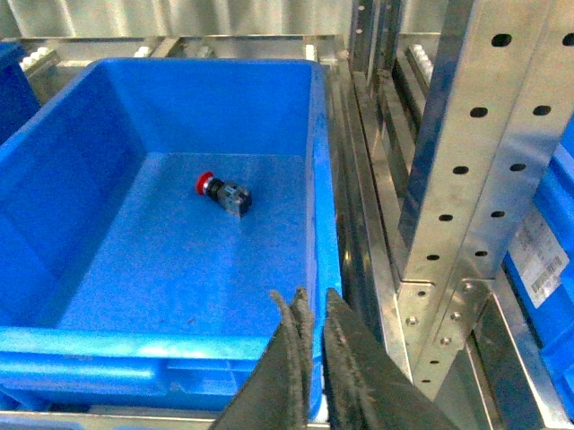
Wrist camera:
How far is the surface at x=3, y=229 located from the surface at x=369, y=153?
(A) 543 millimeters (B) 344 millimeters
(A) 543 millimeters
How far from the camera would you say the perforated steel post at x=483, y=133 is?
(A) 126 millimeters (B) 249 millimeters (C) 974 millimeters (D) 493 millimeters
(B) 249 millimeters
Does the surface at x=455, y=98 lie farther from the camera than the surface at x=108, y=125?
(A) Yes (B) No
(B) No
Distance to the surface at x=369, y=153 exceeds distance to the surface at x=3, y=229 by how much?
(A) 287 millimeters (B) 1009 millimeters (C) 539 millimeters
(A) 287 millimeters
